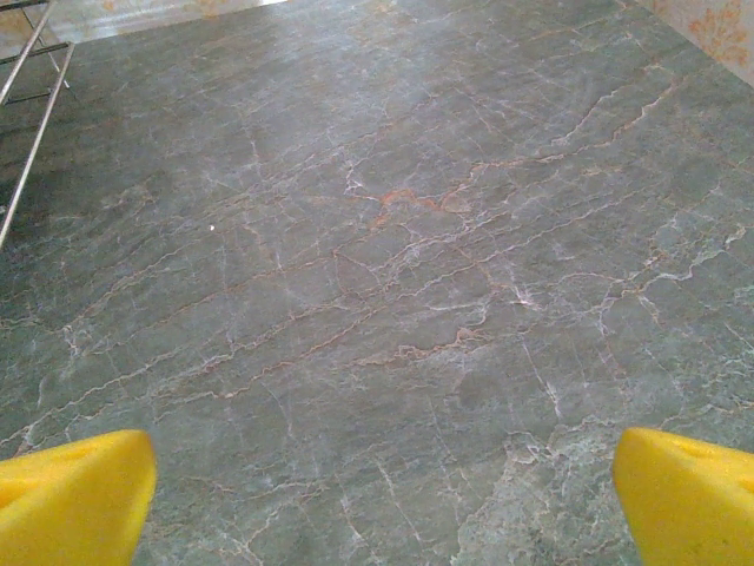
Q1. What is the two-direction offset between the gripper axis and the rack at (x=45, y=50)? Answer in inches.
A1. 10.2 in to the left; 3.0 in up

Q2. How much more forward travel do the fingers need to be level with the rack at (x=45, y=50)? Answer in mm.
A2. 324 mm

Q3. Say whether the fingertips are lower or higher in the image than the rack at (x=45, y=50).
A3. lower

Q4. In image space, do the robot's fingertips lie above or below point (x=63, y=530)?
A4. above

